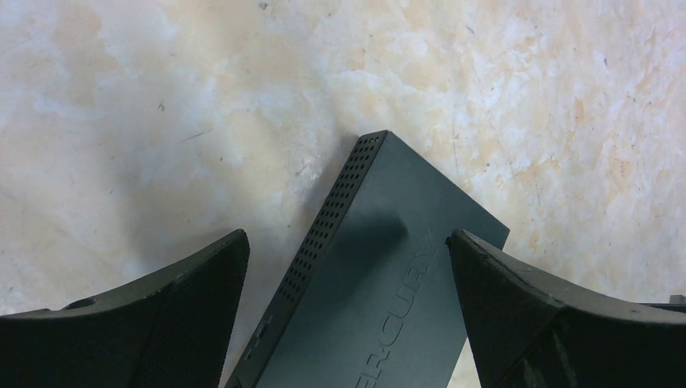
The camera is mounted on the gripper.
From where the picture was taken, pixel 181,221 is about 14.3 centimeters away.
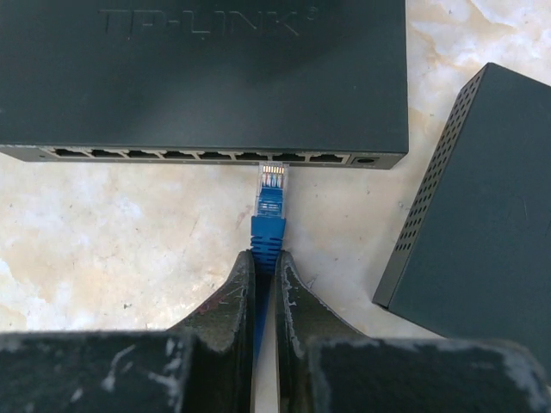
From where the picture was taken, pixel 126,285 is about 15.3 centimeters away.
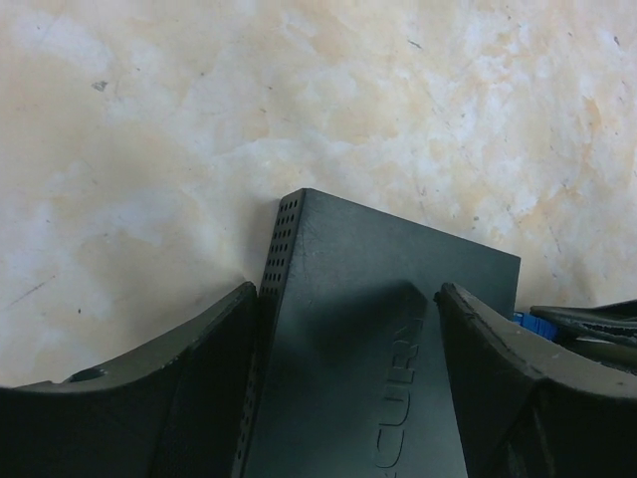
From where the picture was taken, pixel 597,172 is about 23.7 centimeters away.
